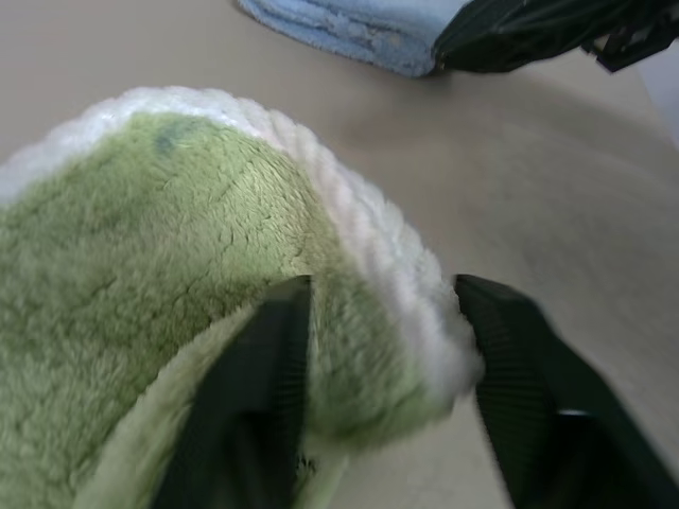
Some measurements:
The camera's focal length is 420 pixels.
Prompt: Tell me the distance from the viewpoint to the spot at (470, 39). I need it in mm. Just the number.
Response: 138

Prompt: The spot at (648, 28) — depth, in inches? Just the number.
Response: 5.9

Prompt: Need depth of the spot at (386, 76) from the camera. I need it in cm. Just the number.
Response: 32.3

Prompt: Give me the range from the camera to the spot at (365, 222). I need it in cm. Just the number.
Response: 9.9

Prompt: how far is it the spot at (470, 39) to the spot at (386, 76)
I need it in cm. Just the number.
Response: 19.8

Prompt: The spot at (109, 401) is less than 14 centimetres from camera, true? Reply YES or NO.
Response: YES

